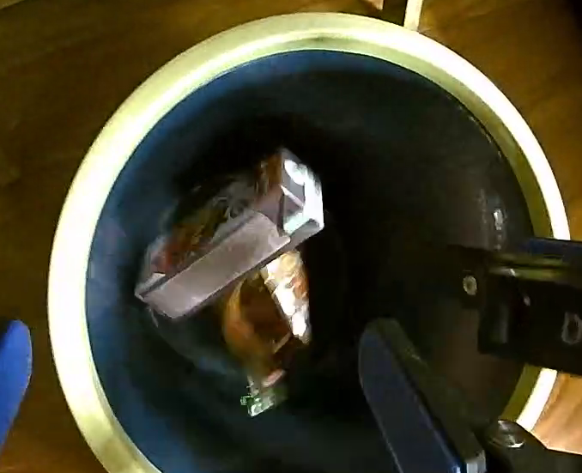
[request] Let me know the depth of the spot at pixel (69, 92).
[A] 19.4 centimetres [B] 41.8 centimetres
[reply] [B] 41.8 centimetres
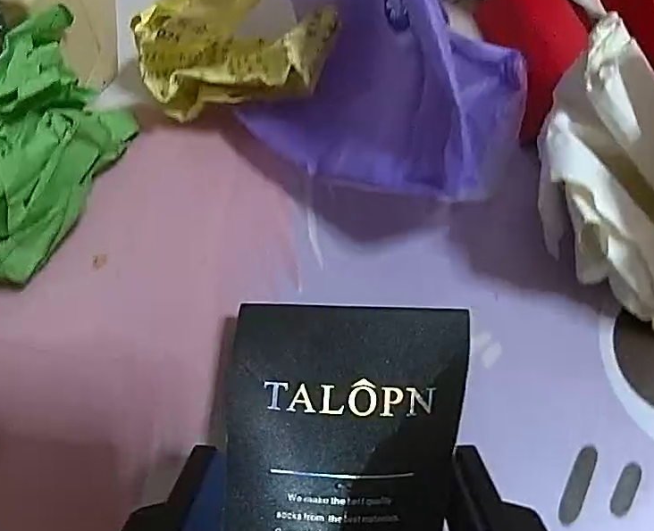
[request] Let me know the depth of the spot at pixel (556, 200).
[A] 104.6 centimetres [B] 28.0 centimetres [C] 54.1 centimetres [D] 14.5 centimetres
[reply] [D] 14.5 centimetres
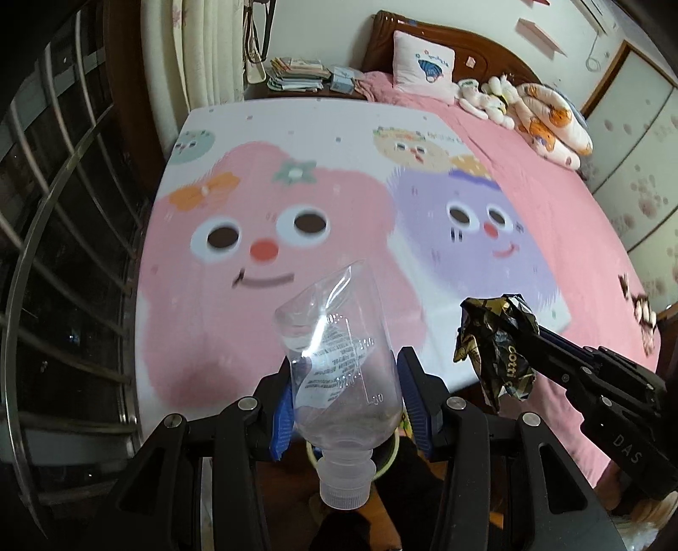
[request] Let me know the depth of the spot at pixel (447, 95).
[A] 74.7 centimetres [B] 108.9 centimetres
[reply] [B] 108.9 centimetres
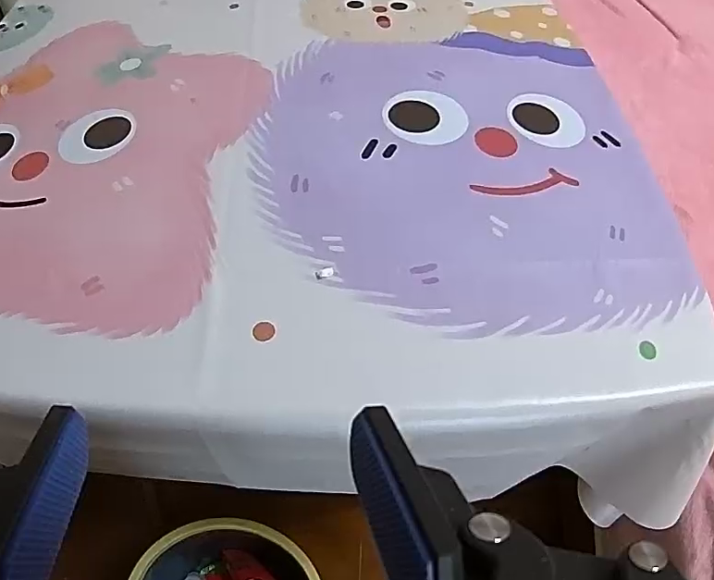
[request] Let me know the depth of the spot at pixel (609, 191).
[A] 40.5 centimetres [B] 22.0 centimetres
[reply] [A] 40.5 centimetres
